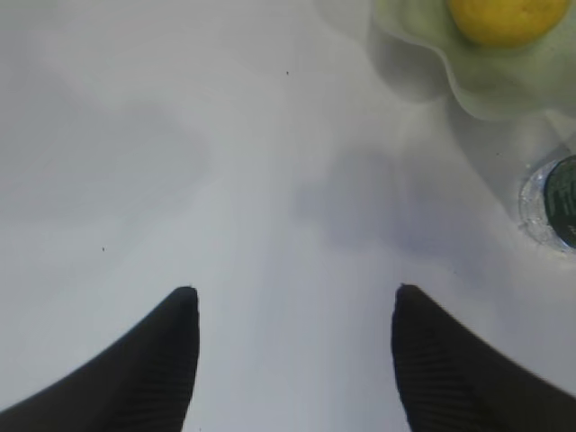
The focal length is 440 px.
I want to know how far the spot near (504, 18) is from the camera.
23.7cm
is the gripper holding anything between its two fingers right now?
No, there's nothing between the fingers.
Determine whether the spot at pixel (253, 114) or the spot near (562, 202) is closer to the camera.
the spot near (562, 202)
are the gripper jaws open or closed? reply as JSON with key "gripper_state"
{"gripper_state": "open"}
I'm wondering how far the spot near (562, 202) is from the spot at pixel (547, 310).
7.3cm
Give an estimate of the distance between the spot at pixel (163, 236) and the spot near (504, 18).
22.0cm
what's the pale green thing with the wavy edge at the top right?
It looks like a bowl or dish, partly cut off by the frame.
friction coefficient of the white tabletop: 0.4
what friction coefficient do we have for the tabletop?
The tabletop's friction coefficient is 0.4.
